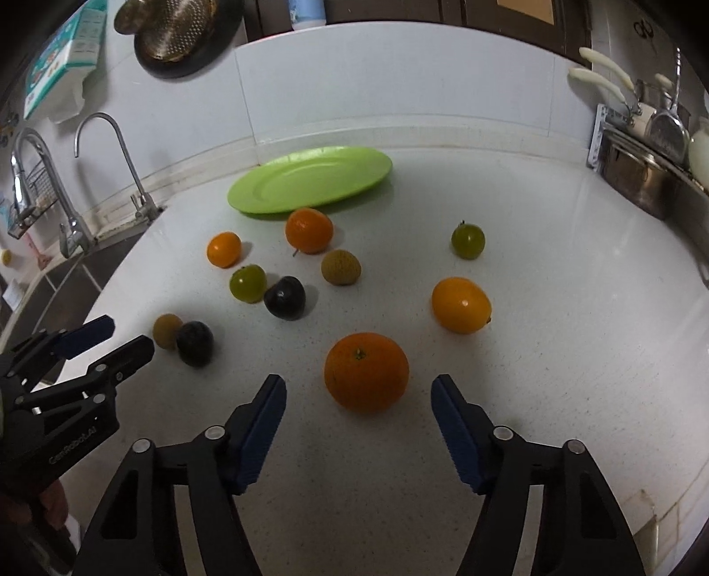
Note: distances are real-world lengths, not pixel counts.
Operator: Length of the straight line joining pixel (395, 299) and pixel (420, 218)?
Robot: 11.1 cm
Operator: Tell me which of pixel (530, 282) and pixel (420, 218) is more distant from the lens.
Robot: pixel (420, 218)
Operator: At what distance from the camera does pixel (395, 299) appear?
Robot: 18.6 cm
Operator: Is the camera closer to pixel (262, 311) than to pixel (257, 146)?
Robot: yep
